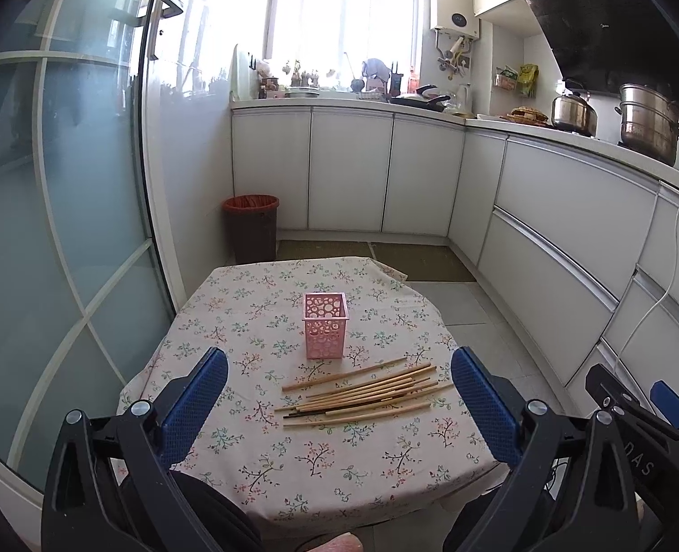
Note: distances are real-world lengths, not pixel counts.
**Question:** Could you work out the distance between the point at [346, 345] and the point at [561, 278]? Roughly is fine.
**Answer:** 28 inches

**Question:** Could you work out the distance between the point at [189, 136] and the point at [372, 198]? Roughly is fine.
**Answer:** 37 inches

**Question:** Could you work out the distance between the point at [224, 254] and the point at [202, 307]? Roughly is fine.
**Answer:** 29 inches

**Question:** Quick one: depth of the point at [561, 278]? Roughly is fine.
**Answer:** 26 inches

**Question:** Of the point at [202, 307] and the point at [372, 198], which is a longer way from the camera?
**Answer:** the point at [372, 198]

